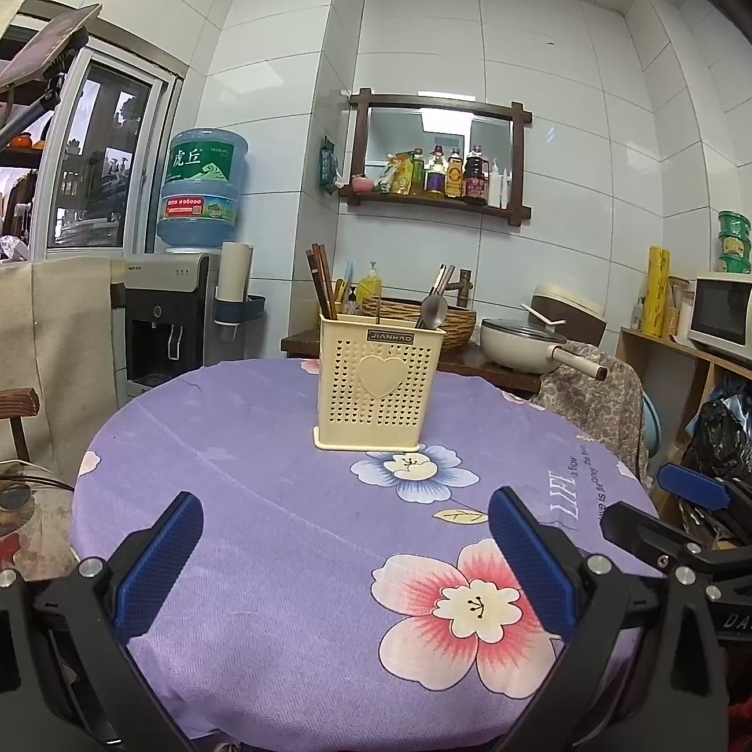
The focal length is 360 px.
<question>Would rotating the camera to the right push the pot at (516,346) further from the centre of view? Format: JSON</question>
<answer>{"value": "no"}</answer>
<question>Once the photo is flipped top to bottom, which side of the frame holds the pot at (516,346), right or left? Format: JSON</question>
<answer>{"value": "right"}</answer>
